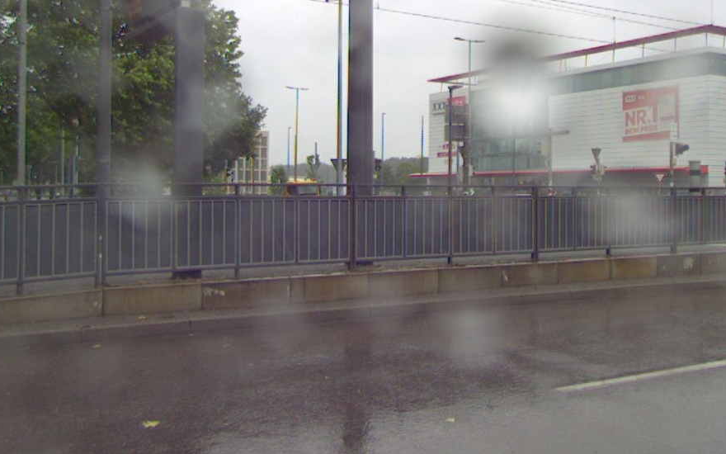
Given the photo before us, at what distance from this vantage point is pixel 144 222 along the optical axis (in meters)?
8.01

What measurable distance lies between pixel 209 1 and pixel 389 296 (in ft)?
103

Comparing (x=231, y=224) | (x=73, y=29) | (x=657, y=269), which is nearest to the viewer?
(x=231, y=224)

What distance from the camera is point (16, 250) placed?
7409 millimetres

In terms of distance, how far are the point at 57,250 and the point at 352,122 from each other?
3.70 m

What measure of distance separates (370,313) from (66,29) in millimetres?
33804

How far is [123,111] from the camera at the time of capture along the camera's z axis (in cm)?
3513

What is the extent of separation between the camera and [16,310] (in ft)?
23.8

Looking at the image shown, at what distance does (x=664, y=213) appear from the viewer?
12302 millimetres

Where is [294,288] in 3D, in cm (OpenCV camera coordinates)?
(-74, 63, 878)

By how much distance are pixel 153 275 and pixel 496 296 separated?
404 cm

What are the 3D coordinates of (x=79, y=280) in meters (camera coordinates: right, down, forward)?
(-2.69, 0.48, 7.68)

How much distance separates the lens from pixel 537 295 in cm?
1013

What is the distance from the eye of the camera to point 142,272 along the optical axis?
320 inches

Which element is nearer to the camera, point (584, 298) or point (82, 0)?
point (584, 298)

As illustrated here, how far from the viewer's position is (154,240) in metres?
8.01

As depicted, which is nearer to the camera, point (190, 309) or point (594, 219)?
point (190, 309)

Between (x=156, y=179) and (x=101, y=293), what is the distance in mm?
1226

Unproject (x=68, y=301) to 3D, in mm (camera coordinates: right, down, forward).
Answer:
(-2715, 658, 7465)

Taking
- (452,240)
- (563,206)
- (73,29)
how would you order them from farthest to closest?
(73,29)
(563,206)
(452,240)

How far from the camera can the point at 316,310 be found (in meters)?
8.43

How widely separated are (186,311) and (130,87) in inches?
1147
